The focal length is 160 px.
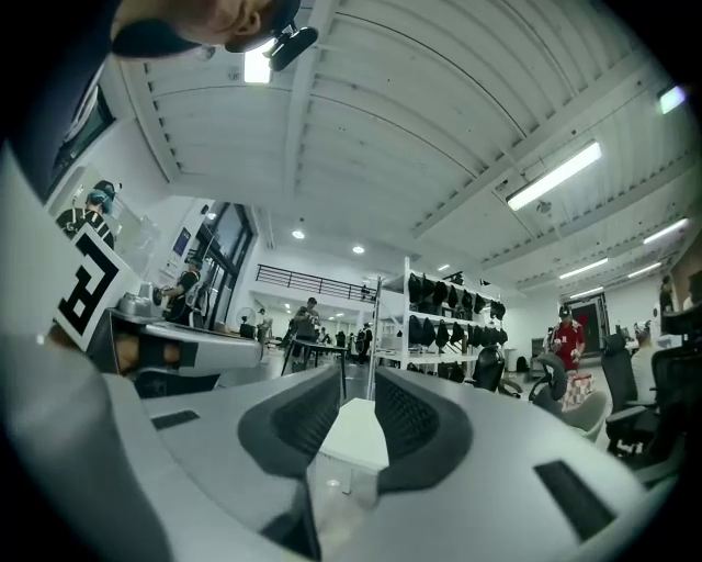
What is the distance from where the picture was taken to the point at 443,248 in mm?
2930

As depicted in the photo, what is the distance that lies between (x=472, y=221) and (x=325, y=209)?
7.275 feet

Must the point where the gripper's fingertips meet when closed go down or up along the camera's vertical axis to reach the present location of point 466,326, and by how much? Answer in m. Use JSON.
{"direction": "down", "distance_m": 0.474}

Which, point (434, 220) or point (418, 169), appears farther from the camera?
point (434, 220)

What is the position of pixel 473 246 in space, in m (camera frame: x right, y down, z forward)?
(2.279, -0.691, 2.712)

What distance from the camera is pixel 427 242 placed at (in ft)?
9.057

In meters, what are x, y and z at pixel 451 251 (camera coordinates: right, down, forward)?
(1.953, -0.615, 2.995)

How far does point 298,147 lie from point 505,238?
3421 millimetres

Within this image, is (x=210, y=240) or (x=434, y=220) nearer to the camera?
(x=434, y=220)

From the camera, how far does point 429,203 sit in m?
2.022

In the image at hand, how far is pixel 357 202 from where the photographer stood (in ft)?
7.214

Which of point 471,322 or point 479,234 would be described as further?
point 479,234

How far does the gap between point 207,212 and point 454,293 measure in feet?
14.737

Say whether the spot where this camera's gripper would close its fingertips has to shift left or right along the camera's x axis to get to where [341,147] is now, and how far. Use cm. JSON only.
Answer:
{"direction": "left", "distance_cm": 11.4}

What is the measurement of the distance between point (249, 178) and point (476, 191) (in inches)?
112.15

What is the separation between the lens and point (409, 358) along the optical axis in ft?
4.431

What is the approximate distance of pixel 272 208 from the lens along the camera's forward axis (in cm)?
208.2

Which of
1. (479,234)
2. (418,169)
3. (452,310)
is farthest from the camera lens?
(479,234)

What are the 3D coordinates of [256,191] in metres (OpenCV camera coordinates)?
(-1.341, -1.260, 1.927)

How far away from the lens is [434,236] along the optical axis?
265.2cm

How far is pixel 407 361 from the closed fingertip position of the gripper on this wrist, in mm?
1460

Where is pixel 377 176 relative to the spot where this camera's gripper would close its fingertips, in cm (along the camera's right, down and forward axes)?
(29.6, -130.9, 163.8)

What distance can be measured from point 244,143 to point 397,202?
2.042 m

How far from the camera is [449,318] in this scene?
1.614m

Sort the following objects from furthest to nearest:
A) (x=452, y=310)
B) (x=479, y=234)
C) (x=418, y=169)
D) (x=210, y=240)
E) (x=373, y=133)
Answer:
(x=210, y=240), (x=479, y=234), (x=452, y=310), (x=418, y=169), (x=373, y=133)

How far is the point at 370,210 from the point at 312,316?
2.334m

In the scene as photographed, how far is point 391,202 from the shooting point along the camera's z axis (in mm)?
2119
